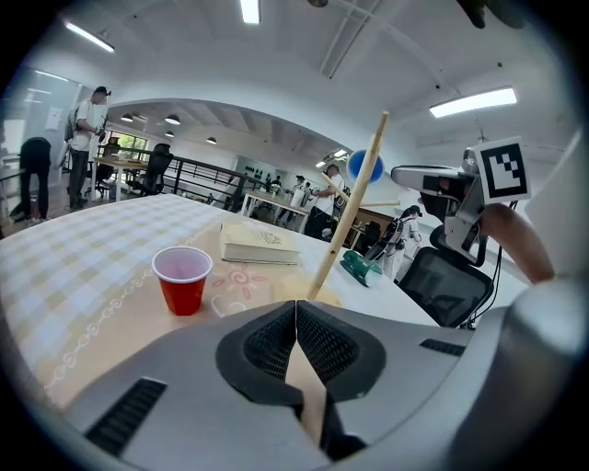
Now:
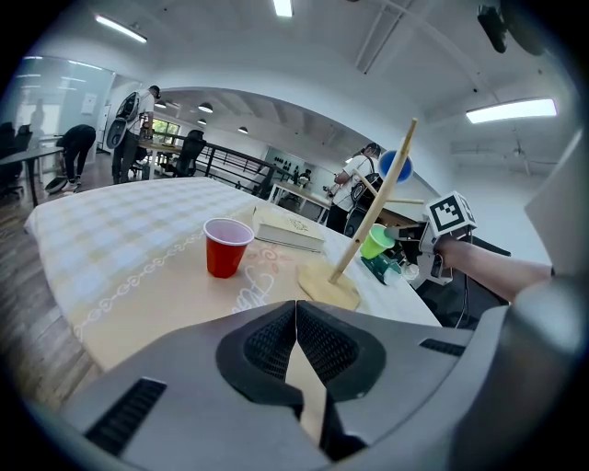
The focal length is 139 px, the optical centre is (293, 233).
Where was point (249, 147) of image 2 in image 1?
[219, 158]
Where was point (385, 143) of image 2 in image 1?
[353, 145]
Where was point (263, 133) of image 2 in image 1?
[232, 143]
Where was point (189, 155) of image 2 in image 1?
[155, 170]
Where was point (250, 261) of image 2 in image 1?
[217, 289]
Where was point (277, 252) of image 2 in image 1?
[248, 273]
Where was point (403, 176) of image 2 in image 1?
[375, 176]
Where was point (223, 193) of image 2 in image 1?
[188, 211]
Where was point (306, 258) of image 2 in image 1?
[281, 274]
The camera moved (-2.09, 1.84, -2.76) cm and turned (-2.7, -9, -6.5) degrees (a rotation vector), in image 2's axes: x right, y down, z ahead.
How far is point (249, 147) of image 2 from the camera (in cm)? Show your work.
In image 1: (219, 158)
Lens distortion: too large to triangulate
Estimated depth ≈ 410.1 cm
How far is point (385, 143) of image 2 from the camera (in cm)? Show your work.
In image 1: (353, 145)
Lens distortion: too large to triangulate
Estimated depth ≈ 211.9 cm
